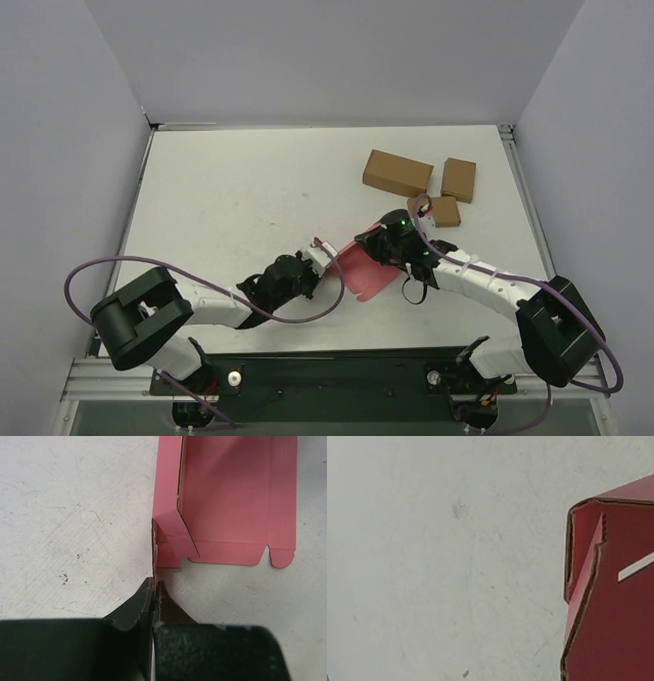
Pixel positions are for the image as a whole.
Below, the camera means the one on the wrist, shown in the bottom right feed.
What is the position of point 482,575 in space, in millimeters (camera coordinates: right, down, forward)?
(-4, 12, 348)

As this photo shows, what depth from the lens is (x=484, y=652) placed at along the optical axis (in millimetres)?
364

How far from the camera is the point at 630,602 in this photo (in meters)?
0.138

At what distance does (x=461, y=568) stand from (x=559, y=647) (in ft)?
0.381

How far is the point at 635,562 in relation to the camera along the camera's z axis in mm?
134

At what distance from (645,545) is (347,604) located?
55.4 cm

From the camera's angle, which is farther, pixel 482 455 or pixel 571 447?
pixel 482 455

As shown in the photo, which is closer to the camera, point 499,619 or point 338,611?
point 499,619

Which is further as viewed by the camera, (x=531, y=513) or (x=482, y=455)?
(x=482, y=455)

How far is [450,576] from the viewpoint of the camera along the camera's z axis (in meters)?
0.392

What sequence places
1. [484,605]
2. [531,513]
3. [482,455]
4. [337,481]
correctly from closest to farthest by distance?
1. [531,513]
2. [482,455]
3. [484,605]
4. [337,481]

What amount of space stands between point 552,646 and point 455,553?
0.120 m

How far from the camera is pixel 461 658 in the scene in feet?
1.304

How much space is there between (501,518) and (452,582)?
9.3 centimetres

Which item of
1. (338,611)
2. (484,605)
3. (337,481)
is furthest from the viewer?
(338,611)

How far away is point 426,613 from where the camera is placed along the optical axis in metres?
0.443

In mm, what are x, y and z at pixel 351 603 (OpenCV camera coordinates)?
(-165, 54, 632)

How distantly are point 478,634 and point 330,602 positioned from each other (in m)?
0.404

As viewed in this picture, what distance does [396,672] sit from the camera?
21.20 inches

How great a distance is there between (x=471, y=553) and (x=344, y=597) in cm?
34.6

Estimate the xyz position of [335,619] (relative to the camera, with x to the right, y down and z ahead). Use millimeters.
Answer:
(-206, 83, 706)

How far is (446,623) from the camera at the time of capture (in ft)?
1.355

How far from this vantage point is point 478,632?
1.204 feet
